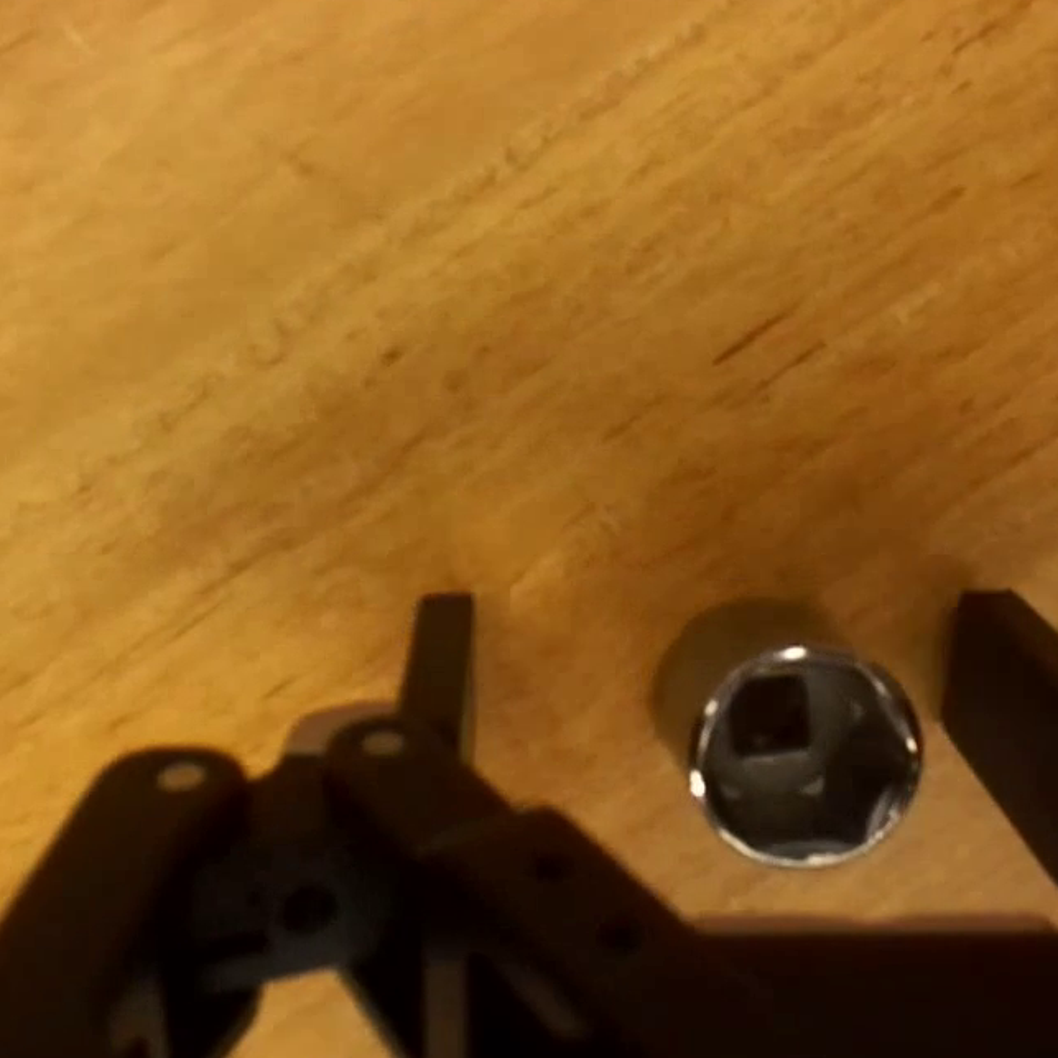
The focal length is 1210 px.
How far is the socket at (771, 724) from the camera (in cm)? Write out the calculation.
Actual size ~ 3.4 cm
Opposite edges: (677, 640), (889, 830)
Size in pixels = sqrt((889 - 677)**2 + (830 - 640)**2) = 285 px
Depth = focal length * actual size / size in pixels = 1210 * 3.4 / 285 = 14.4 cm
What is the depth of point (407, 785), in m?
0.11
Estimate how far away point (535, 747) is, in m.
0.16
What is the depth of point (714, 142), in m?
0.15
